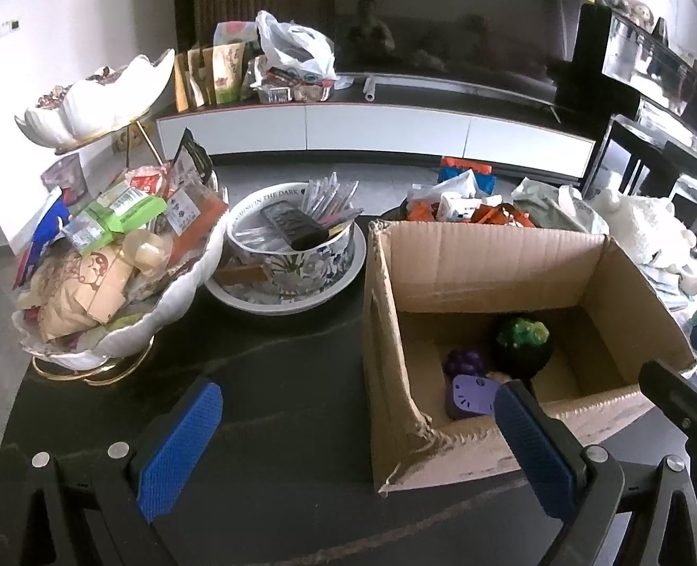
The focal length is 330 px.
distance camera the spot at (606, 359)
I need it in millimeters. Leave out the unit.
225

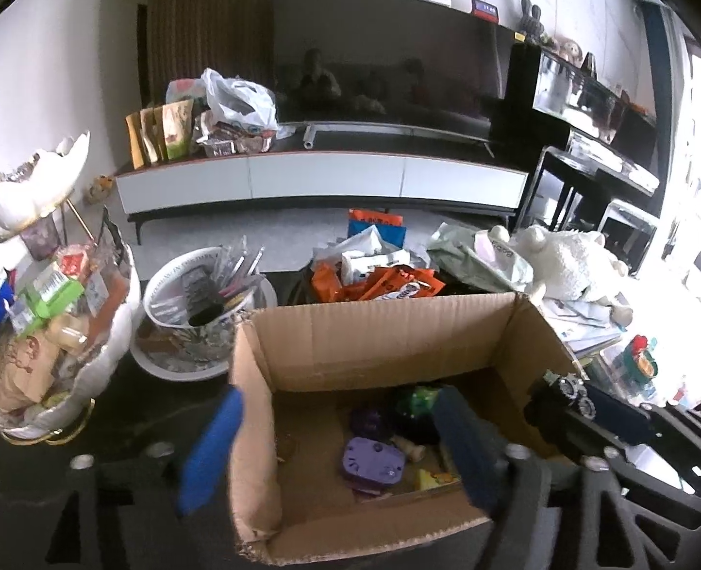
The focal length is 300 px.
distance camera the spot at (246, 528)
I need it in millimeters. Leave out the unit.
90

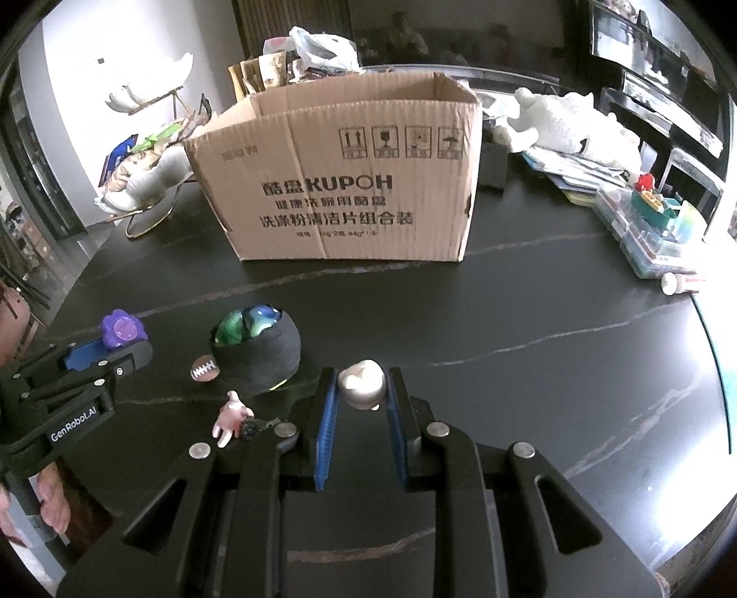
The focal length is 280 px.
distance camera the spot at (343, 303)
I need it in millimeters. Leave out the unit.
241

